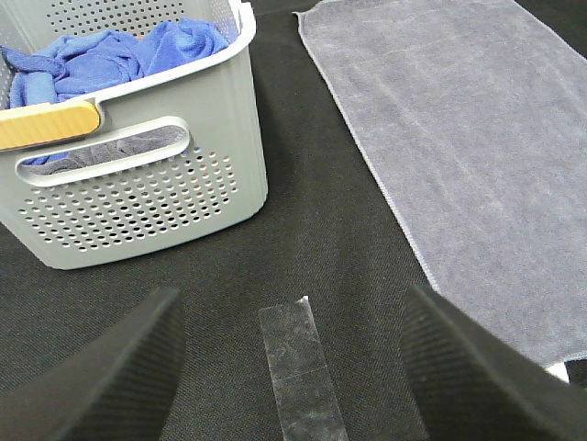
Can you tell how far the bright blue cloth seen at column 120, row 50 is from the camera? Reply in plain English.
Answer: That's 54.3cm.
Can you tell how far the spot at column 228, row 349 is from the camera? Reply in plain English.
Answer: That's 37.2cm.
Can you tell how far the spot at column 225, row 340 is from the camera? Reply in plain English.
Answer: That's 37.8cm.
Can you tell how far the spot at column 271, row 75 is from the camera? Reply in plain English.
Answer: That's 61.5cm.
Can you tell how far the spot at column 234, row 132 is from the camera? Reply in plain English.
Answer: That's 36.4cm.
